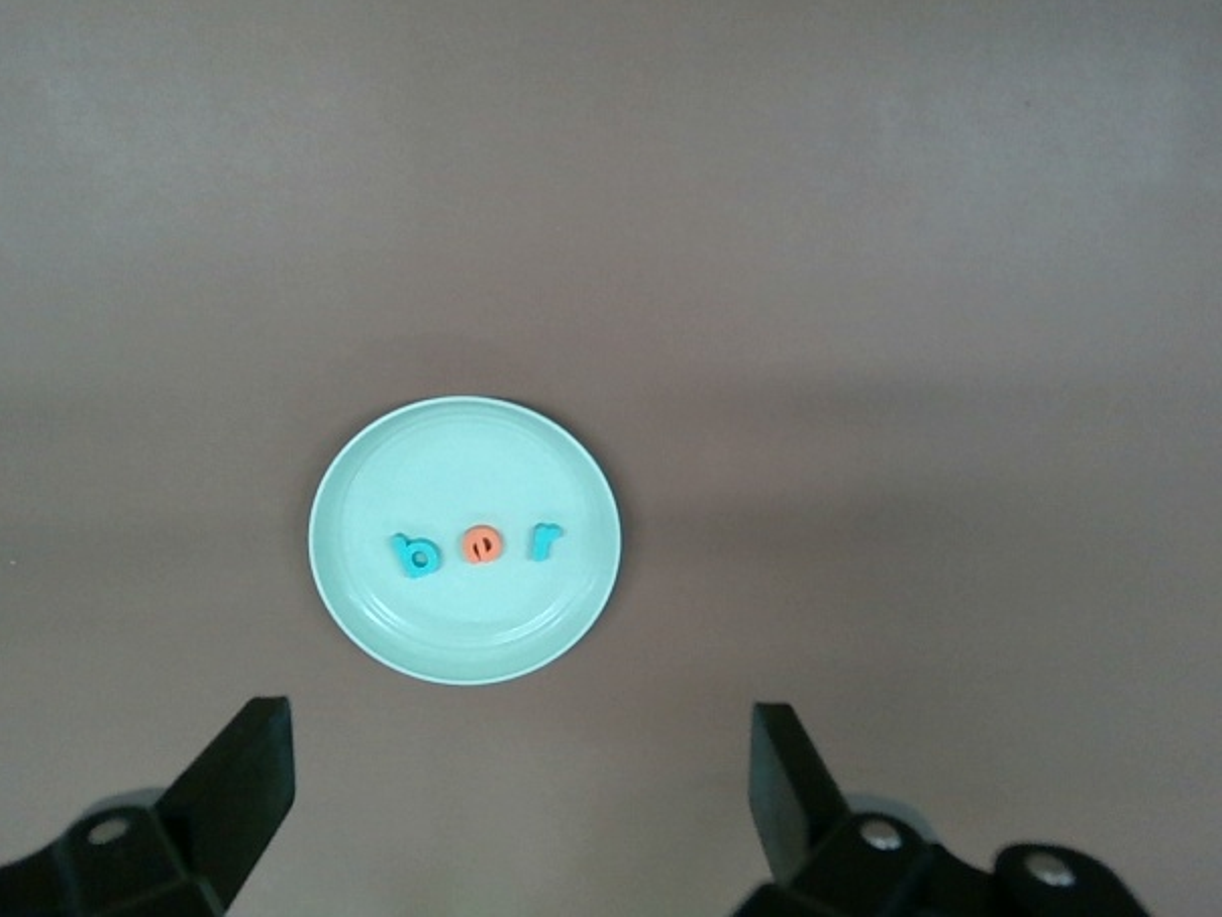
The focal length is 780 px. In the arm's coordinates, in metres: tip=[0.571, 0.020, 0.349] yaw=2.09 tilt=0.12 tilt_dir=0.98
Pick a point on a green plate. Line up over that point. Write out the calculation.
Green plate: pixel (463, 625)
Where the gripper would land: (529, 416)
Error right in the image ≈ -0.049 m
Error up in the image ≈ -0.150 m
Image right, in the arm's axes = (cos(yaw), sin(yaw)) = (cos(2.09), sin(2.09)) = (-0.496, 0.868)
Image up, in the arm's axes = (-sin(yaw), cos(yaw)) = (-0.868, -0.496)
Move = error right × image right + error up × image up = -0.049 × (-0.496, 0.868) + (-0.150) × (-0.868, -0.496) = (0.155, 0.032) m
New position = tip + move = (0.571, 0.020) + (0.155, 0.032) = (0.726, 0.052) m
Length of the move = √(0.155² + 0.032²) = 0.158 m
Lined up to begin with (within 0.02 m)? 0.158 ≥ 0.02, so no
